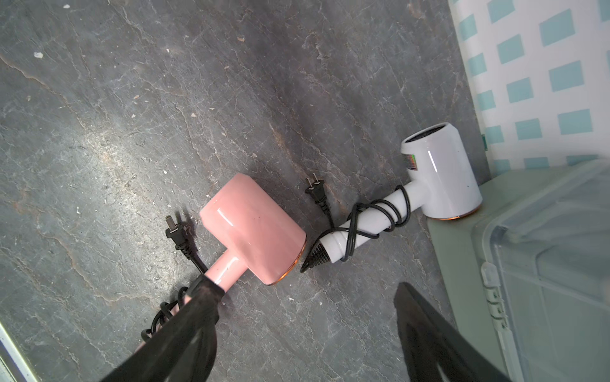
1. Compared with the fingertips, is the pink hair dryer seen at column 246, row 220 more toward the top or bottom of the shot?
Top
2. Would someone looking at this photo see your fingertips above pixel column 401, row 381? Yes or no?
Yes
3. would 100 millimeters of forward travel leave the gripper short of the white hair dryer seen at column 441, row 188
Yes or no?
Yes
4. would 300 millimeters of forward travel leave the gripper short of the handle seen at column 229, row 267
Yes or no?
No
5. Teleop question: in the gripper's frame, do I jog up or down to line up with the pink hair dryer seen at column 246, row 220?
Down
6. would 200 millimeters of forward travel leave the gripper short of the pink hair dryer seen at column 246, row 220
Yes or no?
No
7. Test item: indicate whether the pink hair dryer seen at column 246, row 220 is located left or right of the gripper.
Left
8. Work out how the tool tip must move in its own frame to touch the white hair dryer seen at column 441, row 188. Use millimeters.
Right by 187 millimeters; down by 43 millimeters; forward by 191 millimeters
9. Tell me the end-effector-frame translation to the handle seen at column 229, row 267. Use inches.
Left by 3.3 inches; down by 4.1 inches; forward by 4.7 inches
